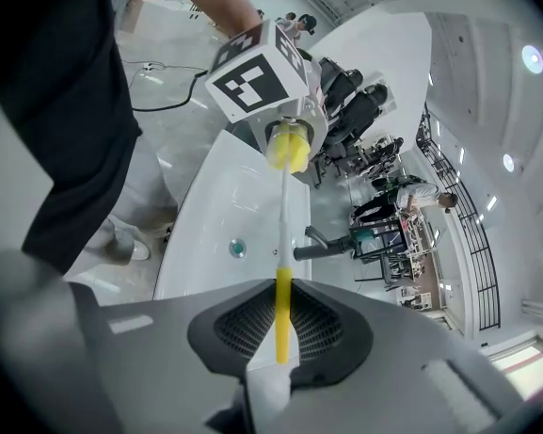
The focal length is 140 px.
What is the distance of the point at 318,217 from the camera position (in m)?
1.486

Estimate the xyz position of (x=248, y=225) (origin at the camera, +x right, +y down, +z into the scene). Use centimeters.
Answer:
(-6.9, 2.6, 43.0)

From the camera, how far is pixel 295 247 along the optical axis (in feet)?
1.455

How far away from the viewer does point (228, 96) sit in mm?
104

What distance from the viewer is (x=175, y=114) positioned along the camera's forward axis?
99.6 centimetres

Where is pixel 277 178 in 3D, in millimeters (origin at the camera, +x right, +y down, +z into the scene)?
(19, -136, 487)

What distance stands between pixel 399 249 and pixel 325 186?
4.228ft

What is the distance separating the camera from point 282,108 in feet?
0.401

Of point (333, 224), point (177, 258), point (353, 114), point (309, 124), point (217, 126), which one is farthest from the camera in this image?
point (333, 224)

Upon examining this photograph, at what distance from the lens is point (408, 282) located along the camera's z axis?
1088 millimetres

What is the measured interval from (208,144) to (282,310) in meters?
1.392

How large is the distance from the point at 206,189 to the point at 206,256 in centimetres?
16.7

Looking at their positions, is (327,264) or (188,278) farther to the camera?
(327,264)

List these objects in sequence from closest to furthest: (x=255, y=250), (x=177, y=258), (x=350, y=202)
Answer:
(x=177, y=258) → (x=255, y=250) → (x=350, y=202)

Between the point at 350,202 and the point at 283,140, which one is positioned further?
the point at 350,202

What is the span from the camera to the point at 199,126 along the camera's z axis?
112.7 centimetres

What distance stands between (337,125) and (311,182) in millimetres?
675

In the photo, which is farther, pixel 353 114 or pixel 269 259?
pixel 353 114

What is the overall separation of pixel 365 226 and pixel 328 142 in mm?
1309

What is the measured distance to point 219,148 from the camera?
379 millimetres

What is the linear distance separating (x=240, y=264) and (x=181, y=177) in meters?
0.941

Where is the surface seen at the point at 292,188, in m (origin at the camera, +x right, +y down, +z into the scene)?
(0.078, -0.107, 0.523)

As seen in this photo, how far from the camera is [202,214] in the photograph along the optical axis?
333 mm
